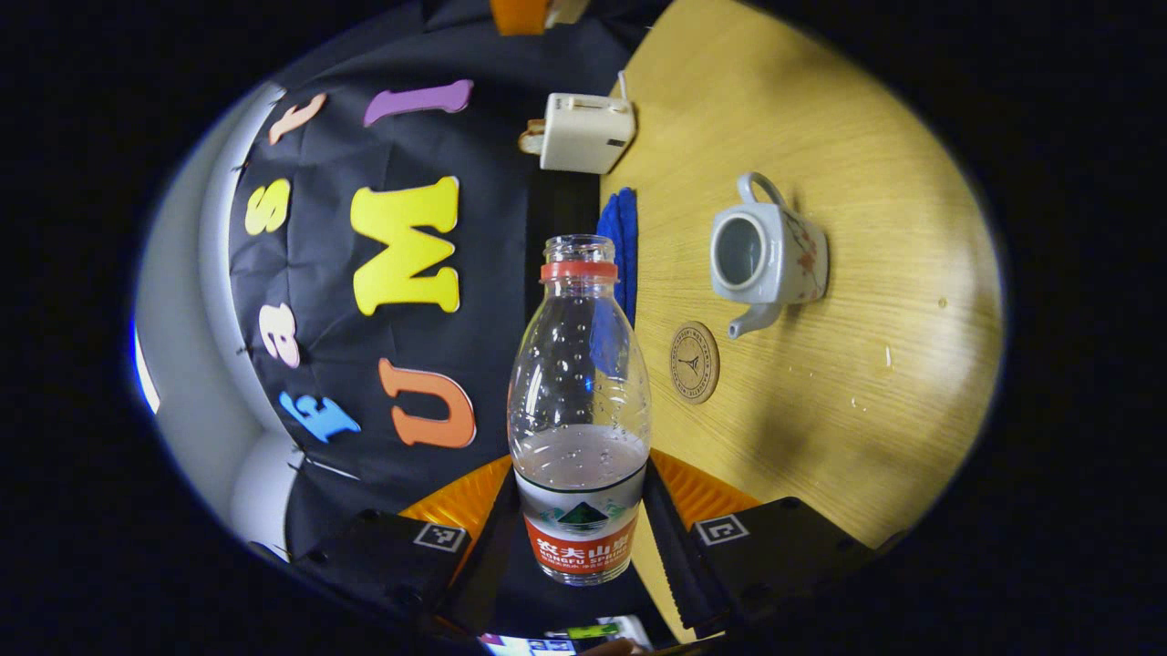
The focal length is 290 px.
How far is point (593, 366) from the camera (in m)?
0.096
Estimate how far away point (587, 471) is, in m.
0.091
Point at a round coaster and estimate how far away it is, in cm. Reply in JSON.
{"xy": [695, 363], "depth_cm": 28.0}
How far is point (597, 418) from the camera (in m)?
0.095
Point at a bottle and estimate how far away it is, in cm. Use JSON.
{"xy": [577, 394], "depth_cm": 9.4}
